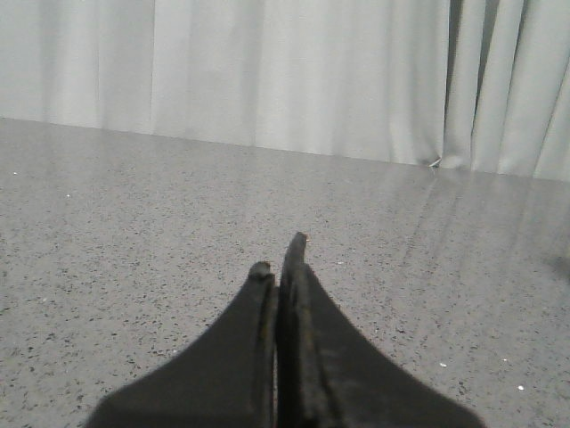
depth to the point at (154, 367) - 23.7 centimetres
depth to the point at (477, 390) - 25.1 centimetres
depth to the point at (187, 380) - 6.0 centimetres
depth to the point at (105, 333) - 26.0 centimetres
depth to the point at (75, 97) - 75.3 centimetres
